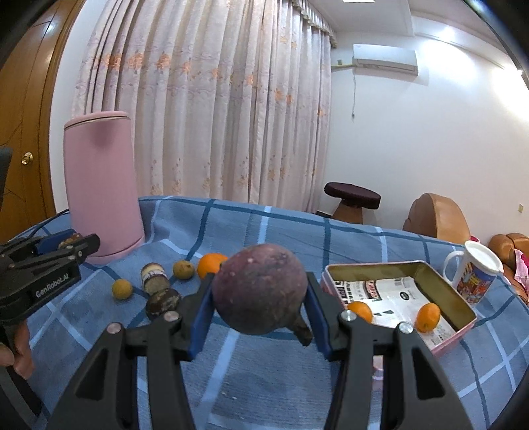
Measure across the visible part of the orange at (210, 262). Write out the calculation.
True span ≈ 4.0 cm
Edge pixels: (198, 275), (220, 253)
Span in the image = sqrt((220 - 198)^2 + (275 - 253)^2) = 31 px
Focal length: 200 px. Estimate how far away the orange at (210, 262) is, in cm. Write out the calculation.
Depth = focal length * true span / span in the image = 200 * 4.0 / 31 = 25.8 cm
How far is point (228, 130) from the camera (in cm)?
125.2
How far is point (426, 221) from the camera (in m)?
1.043
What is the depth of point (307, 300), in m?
0.097
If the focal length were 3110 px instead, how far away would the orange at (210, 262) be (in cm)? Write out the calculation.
Depth = focal length * true span / span in the image = 3110 * 4.0 / 31 = 401.3 cm
